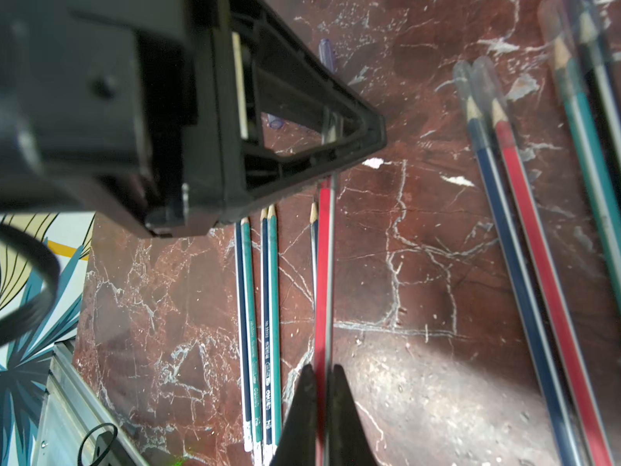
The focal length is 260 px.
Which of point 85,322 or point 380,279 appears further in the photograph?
point 85,322

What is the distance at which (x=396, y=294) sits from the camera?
15.2 cm

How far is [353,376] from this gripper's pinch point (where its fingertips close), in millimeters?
79

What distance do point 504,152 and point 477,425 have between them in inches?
4.95

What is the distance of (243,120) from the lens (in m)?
0.070

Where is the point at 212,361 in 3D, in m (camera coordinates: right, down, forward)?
(-0.086, 0.106, 0.236)

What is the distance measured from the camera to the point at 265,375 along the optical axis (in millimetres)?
194

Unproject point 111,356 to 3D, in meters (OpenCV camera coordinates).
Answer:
(-0.249, 0.145, 0.342)

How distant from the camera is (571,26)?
11.2 centimetres

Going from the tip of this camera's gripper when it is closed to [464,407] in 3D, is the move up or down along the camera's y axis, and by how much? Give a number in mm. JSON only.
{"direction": "down", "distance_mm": 33}

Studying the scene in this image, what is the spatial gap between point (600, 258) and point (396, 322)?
0.309 feet

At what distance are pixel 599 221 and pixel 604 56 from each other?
0.064m

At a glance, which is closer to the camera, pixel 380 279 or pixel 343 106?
pixel 343 106

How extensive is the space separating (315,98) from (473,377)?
0.145 metres

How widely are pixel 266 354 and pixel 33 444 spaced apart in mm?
558

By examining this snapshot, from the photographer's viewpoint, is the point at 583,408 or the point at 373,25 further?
the point at 373,25

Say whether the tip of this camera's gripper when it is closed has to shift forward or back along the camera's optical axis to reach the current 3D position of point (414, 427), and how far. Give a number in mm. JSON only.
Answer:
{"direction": "forward", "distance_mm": 47}

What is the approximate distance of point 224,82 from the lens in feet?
0.223

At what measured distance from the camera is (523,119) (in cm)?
12.4

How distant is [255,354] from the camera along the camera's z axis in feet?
0.669

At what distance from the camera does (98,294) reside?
0.375m

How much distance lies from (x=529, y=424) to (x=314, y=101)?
165 millimetres

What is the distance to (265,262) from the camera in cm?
20.1

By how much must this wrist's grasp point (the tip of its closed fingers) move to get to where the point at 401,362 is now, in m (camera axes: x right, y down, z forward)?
(0.048, 0.019, 0.052)

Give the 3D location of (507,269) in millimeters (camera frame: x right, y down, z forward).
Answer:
(97, 17, 125)

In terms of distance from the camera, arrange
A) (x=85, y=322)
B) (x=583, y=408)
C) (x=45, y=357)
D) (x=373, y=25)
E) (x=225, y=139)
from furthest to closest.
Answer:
(x=45, y=357) > (x=85, y=322) > (x=373, y=25) > (x=583, y=408) > (x=225, y=139)

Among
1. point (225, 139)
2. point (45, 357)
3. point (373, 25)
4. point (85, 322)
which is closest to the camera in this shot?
point (225, 139)
